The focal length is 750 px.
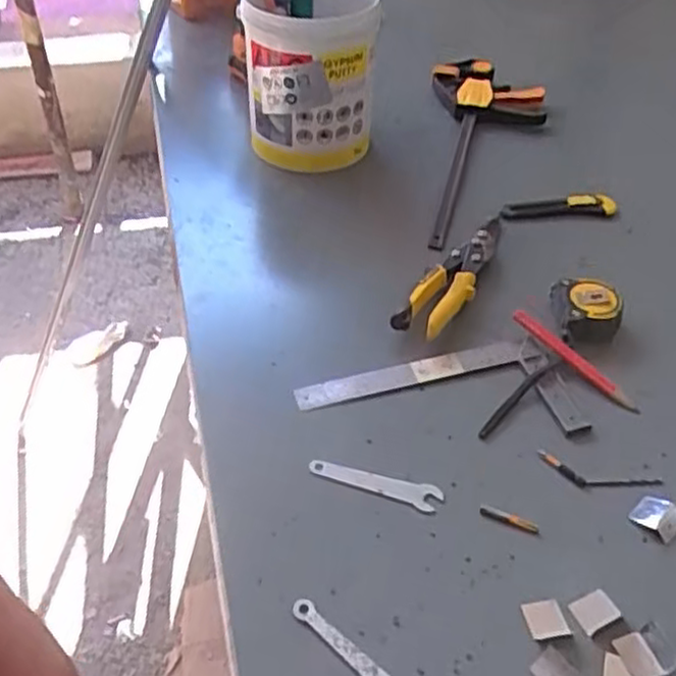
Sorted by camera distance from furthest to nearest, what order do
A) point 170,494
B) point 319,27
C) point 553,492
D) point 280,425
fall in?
point 170,494, point 319,27, point 280,425, point 553,492

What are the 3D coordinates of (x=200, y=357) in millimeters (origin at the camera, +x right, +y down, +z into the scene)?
(-145, 20, 798)

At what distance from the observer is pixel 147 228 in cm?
254.6

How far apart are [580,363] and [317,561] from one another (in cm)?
33.1

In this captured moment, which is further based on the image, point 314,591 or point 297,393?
point 297,393

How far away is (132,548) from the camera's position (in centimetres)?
163.9

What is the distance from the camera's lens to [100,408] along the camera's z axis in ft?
6.47

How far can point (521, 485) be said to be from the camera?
651mm

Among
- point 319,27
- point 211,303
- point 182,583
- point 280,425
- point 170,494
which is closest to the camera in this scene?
point 280,425

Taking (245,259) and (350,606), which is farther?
(245,259)

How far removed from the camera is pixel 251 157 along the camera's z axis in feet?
4.37

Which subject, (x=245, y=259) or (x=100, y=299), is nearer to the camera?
(x=245, y=259)

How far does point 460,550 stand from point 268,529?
0.15 meters

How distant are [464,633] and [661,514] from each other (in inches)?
8.03

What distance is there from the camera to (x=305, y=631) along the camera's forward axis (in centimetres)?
56.1

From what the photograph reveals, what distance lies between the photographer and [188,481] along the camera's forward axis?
68.45 inches

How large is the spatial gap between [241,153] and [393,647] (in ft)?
3.25

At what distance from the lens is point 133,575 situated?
1585mm

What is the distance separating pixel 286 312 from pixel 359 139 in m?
0.34

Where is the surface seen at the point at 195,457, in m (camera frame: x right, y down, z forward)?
(-0.333, 0.278, 1.771)

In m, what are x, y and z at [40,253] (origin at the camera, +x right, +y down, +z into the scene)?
(-0.973, -0.277, 2.467)

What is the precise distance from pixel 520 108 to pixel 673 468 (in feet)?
2.32

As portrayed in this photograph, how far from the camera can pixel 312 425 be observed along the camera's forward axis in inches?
28.03
